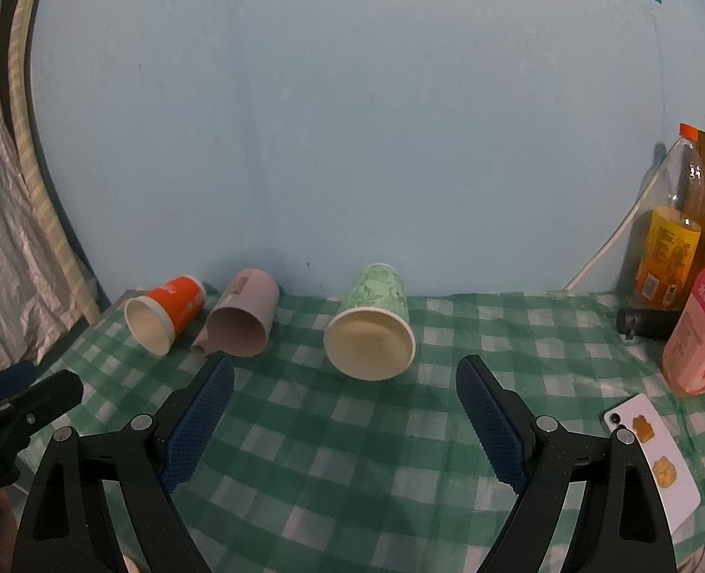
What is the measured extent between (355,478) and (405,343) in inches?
5.27

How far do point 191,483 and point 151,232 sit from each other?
0.40 m

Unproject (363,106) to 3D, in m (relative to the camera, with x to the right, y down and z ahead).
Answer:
(0.013, -0.195, 0.301)

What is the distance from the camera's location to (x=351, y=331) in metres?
0.30

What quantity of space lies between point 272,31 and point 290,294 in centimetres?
35.9

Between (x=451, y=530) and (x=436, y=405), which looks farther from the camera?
(x=436, y=405)

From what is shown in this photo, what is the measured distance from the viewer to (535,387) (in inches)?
10.28

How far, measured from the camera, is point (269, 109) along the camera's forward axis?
0.32 metres

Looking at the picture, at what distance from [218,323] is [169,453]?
0.30m

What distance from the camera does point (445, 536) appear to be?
163 mm

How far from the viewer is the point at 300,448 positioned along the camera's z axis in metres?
0.24

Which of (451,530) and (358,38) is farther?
(358,38)

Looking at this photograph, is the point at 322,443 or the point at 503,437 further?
the point at 322,443

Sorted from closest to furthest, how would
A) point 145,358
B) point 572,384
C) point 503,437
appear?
1. point 503,437
2. point 572,384
3. point 145,358

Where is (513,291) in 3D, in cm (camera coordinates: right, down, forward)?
(22.1, 0.8, 39.0)

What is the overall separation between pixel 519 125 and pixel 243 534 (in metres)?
0.47

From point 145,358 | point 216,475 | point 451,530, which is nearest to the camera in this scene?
point 451,530

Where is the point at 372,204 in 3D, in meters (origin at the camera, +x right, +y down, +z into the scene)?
(0.024, -0.097, 0.363)

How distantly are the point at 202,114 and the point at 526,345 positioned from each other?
0.49 metres

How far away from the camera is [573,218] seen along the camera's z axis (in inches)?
12.51

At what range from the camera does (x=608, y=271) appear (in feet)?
1.11

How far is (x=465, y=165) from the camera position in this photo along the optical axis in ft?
1.04

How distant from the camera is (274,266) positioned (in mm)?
434
